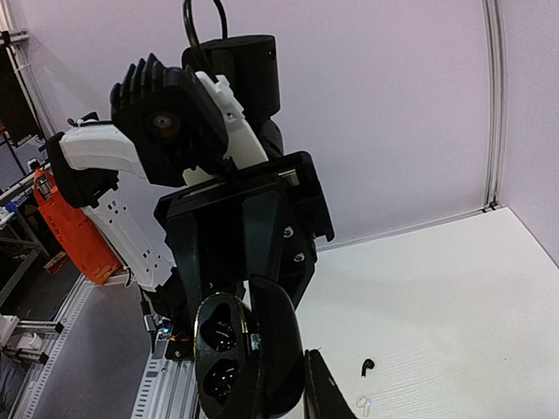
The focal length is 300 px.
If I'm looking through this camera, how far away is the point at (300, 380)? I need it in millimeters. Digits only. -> 83
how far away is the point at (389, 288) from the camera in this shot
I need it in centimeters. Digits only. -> 53.8
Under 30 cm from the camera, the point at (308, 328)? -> No
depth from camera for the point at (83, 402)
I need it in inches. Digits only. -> 18.0
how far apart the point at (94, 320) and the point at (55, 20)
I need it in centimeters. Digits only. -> 76.4
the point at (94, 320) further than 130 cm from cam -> No
